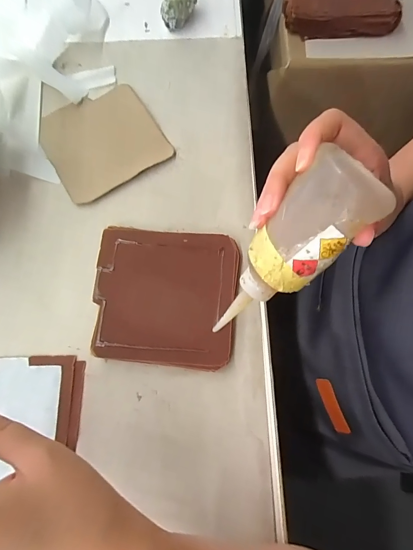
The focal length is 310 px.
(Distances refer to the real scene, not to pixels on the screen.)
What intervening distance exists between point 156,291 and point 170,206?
0.10 metres

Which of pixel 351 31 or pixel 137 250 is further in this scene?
pixel 351 31

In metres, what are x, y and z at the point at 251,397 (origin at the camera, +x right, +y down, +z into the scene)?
(0.040, 0.110, 0.278)

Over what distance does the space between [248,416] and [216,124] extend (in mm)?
323

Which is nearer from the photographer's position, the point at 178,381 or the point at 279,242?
the point at 279,242

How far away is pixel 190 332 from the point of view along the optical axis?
29.1cm

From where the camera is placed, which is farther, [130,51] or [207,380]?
[130,51]

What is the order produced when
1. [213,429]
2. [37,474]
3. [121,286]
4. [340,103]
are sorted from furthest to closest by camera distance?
[340,103], [121,286], [213,429], [37,474]

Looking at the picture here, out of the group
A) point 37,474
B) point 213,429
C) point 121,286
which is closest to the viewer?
point 37,474

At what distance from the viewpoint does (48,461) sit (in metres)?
0.18

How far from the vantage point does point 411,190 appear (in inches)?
11.14

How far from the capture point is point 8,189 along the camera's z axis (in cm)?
34.0

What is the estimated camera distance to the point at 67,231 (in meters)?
0.33

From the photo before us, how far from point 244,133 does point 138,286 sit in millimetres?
213

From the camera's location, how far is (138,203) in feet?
1.09

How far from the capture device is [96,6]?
0.40 metres

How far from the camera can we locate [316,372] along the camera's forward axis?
14.61 inches

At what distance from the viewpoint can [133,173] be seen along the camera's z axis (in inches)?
13.52

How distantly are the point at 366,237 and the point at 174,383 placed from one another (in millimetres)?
201

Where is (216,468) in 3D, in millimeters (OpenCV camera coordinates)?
(8, 164, 262)

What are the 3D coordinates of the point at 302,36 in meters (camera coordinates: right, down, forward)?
(0.131, -0.324, 0.421)

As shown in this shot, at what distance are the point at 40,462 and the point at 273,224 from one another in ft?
0.67

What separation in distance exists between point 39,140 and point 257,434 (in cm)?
38.2
